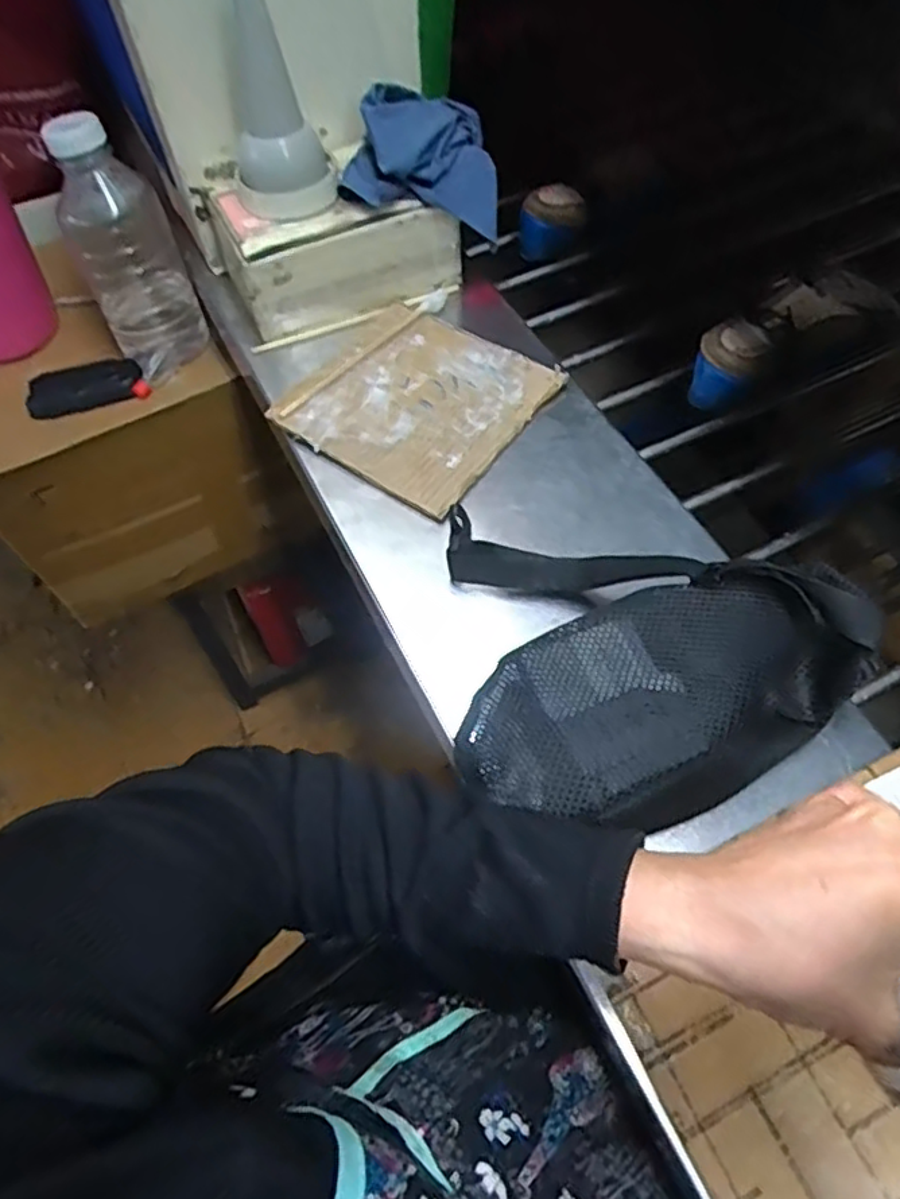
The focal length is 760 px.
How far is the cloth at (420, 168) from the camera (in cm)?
63.4
